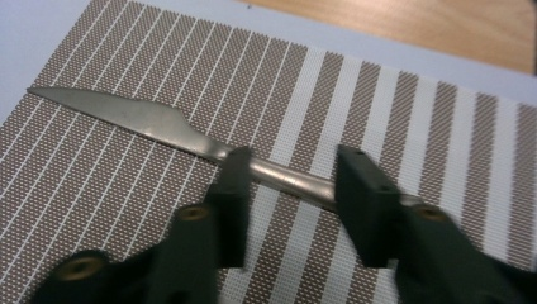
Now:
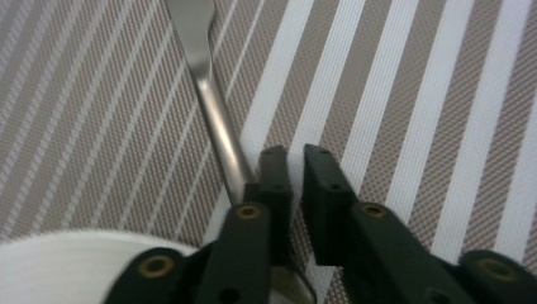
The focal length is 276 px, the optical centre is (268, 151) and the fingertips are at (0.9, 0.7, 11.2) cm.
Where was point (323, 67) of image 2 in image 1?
[328, 126]
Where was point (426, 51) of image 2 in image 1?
[406, 120]
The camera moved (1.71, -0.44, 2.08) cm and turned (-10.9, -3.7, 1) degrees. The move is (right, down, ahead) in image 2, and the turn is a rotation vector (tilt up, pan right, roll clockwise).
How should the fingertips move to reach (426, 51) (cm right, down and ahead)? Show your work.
Same point in image 1: (406, 120)
Lens distortion: small
Corrected for the turn = (406, 120) rotated by (10.9, 3.7, -1) degrees = (435, 60)
Parallax in x = 435 − 426 = 9 px, too small to triangulate
Depth by eye ≈ 12.5 cm
Right of the camera = (x − centre x) × depth / focal length = (426 − 268) × 12.5 / 276 = 7.2 cm
Down from the camera = (y − centre y) × depth / focal length = (51 − 151) × 12.5 / 276 = -4.5 cm
From the fingertips = (right, down, depth) − fingertips = (7.2, -4.5, 12.5) − (0.9, 0.7, 11.2) = (6.3, -5.2, 1.3) cm
Between the fingers? no
